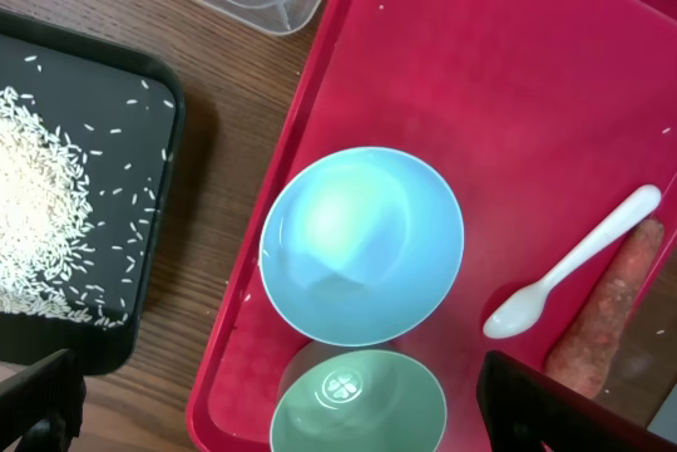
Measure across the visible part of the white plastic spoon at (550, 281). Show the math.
True size: about 15.9 cm
Endpoints: (492, 338), (653, 185)
Size in the image = sqrt((653 - 492)^2 + (338 - 185)^2) = 222 px
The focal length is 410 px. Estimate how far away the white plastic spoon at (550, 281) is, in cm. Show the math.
Distance from the camera = focal length * true size / size in the image = 410 * 15.9 / 222 = 29.4 cm
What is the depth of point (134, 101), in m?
0.239
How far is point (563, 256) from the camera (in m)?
0.305
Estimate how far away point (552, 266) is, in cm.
30.6
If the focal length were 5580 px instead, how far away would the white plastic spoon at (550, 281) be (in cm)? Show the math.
Distance from the camera = focal length * true size / size in the image = 5580 * 15.9 / 222 = 399.6 cm
